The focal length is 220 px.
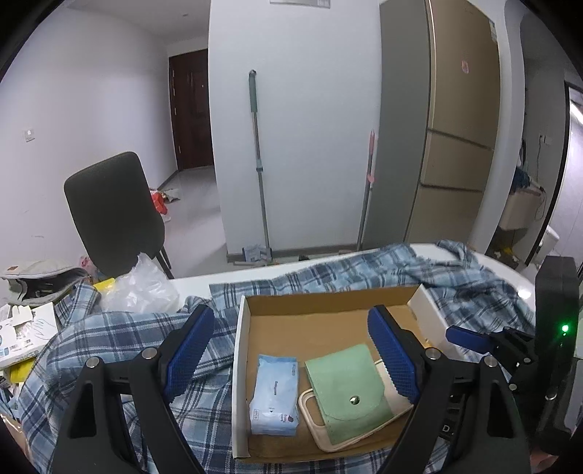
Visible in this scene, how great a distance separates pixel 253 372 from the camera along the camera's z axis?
0.692 ft

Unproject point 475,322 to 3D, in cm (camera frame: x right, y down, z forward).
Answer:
(28.8, 12.0, 24.7)

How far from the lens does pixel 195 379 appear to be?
19.8 centimetres

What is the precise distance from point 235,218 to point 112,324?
47.82 inches

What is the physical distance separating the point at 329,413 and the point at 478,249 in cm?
179.1

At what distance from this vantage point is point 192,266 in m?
1.526

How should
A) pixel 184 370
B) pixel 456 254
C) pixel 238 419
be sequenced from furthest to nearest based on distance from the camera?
pixel 456 254 > pixel 238 419 > pixel 184 370

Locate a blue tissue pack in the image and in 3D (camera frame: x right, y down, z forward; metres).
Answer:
[274, 396], at (-0.015, 0.133, 0.167)

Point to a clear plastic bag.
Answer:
(142, 288)

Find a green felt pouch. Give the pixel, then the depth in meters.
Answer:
(350,394), 0.180 meters

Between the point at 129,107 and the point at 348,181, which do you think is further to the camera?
the point at 129,107

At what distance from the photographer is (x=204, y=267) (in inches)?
60.04

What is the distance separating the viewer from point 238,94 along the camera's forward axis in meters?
0.942

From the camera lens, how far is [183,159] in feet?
11.154

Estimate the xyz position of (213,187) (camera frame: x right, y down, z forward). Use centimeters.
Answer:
(-104.6, -79.1, 281.0)

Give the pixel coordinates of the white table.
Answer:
(510,277)

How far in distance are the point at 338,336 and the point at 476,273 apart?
257 millimetres

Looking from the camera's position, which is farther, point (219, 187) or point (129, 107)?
point (129, 107)

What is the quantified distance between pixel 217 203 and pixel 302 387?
2.409m

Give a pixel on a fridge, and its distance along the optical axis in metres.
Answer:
(459, 128), 0.670 metres

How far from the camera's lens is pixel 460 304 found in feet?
0.929

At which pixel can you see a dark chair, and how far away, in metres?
(113, 215), 0.662 metres

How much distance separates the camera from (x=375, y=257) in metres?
0.391
